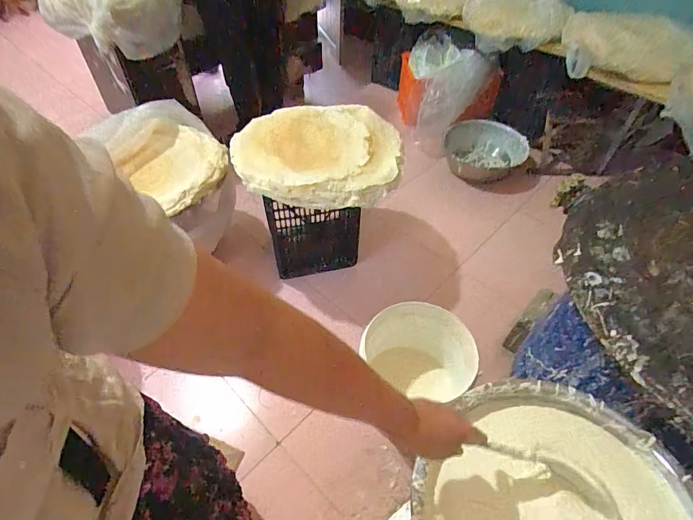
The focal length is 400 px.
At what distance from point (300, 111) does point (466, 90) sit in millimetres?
1279

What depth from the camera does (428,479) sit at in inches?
22.89

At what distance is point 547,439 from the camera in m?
0.638

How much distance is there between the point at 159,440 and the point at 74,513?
0.209m

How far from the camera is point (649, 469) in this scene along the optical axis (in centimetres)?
60.0

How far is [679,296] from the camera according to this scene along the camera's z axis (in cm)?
65.3

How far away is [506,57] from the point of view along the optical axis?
6.843 feet

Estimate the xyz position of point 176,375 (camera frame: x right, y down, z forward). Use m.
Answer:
(-0.567, 0.384, 1.281)

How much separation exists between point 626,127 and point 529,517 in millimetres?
1998

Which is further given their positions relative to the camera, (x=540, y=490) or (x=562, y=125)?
(x=562, y=125)

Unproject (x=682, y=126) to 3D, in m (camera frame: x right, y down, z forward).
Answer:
(1.388, -0.554, 1.778)

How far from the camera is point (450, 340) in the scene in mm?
1205

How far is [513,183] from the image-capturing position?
228.3 cm

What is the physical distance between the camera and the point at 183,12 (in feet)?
4.873

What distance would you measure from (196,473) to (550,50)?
225.2cm

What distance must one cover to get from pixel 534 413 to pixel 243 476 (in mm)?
899

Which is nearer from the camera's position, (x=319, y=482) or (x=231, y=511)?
(x=231, y=511)

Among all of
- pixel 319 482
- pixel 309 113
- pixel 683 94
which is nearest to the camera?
pixel 319 482

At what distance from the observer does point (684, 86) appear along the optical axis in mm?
1736

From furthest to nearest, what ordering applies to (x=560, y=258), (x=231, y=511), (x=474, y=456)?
1. (x=231, y=511)
2. (x=560, y=258)
3. (x=474, y=456)

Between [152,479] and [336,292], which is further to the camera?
[336,292]

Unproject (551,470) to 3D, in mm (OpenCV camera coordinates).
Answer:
(298, 309, 599)

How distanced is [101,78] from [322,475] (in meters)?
1.759
